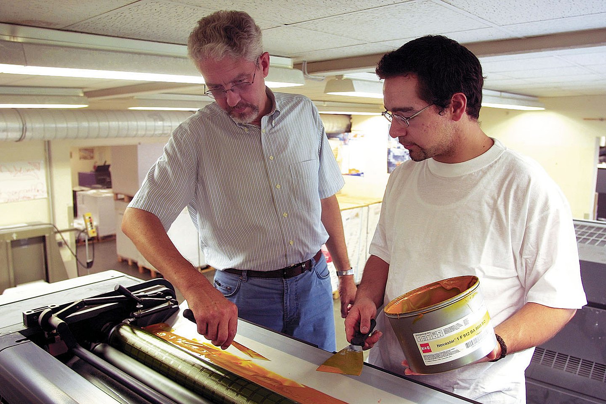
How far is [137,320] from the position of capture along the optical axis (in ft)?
4.41

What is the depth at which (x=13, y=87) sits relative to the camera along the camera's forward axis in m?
4.10

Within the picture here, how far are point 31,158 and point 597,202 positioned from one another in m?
7.05

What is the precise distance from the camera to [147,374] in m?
1.10

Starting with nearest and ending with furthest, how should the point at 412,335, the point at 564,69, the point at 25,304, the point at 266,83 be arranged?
the point at 412,335, the point at 25,304, the point at 266,83, the point at 564,69

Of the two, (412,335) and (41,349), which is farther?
(41,349)

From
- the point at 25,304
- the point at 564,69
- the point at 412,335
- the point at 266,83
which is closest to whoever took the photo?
the point at 412,335

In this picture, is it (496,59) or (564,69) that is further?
(564,69)

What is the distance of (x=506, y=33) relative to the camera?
2170mm

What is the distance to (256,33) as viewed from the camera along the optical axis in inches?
59.6

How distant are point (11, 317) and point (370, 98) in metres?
4.96

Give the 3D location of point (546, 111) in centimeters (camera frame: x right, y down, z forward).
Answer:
(313, -116, 603)

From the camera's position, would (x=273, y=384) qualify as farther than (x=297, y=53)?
No

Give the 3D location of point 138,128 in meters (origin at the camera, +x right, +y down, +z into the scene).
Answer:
(-1.90, -0.85, 5.41)

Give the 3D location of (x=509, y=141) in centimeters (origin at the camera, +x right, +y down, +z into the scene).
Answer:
(286, -83, 648)

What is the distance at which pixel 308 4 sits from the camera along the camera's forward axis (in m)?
1.68

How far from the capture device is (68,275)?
616cm

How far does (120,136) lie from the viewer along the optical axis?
17.8ft

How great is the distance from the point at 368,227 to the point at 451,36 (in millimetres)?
4348

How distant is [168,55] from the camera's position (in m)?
2.36

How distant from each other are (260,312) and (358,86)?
2.22m

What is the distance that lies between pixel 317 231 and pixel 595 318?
1172 mm

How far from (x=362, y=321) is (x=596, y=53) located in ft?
7.56
